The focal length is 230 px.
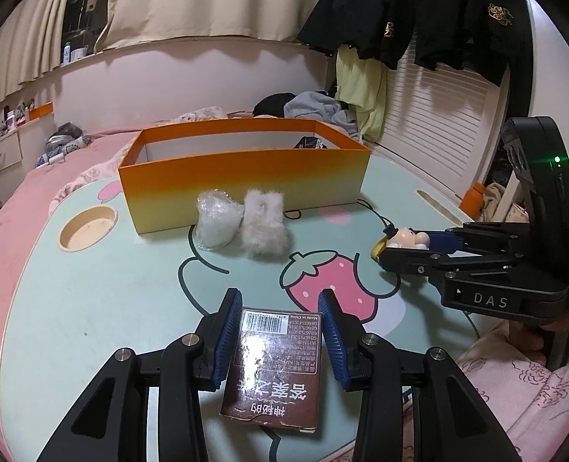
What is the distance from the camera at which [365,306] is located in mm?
154

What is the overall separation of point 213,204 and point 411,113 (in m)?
1.018

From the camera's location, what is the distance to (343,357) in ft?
0.221

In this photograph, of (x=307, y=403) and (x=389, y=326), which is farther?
(x=389, y=326)

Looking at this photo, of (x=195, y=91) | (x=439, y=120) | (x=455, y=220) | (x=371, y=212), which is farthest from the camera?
(x=195, y=91)

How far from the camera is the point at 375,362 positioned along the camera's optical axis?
0.199 ft

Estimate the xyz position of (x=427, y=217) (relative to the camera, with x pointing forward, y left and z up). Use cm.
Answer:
(26.9, -19.1, 2.0)

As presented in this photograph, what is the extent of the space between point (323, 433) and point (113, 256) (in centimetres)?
20.1

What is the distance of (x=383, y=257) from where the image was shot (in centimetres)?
16.5

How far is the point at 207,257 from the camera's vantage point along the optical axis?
0.574ft

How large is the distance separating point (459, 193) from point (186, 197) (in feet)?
2.954

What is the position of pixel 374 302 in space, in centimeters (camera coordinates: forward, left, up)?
(15.7, -6.6, -5.2)

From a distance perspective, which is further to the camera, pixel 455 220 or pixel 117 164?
pixel 117 164

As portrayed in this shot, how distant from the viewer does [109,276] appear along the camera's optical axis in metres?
0.143

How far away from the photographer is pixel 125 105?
1.015 m

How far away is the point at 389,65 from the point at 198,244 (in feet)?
3.083

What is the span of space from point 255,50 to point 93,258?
147.2 cm

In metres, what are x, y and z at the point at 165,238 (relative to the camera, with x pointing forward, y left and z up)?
(0.185, 0.104, -0.007)

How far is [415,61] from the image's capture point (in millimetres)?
623

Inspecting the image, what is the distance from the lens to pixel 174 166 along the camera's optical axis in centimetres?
15.9

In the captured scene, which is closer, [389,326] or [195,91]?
[389,326]

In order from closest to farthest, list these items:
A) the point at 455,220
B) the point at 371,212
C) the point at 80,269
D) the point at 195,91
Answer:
the point at 80,269
the point at 371,212
the point at 455,220
the point at 195,91

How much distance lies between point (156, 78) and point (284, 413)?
1545mm
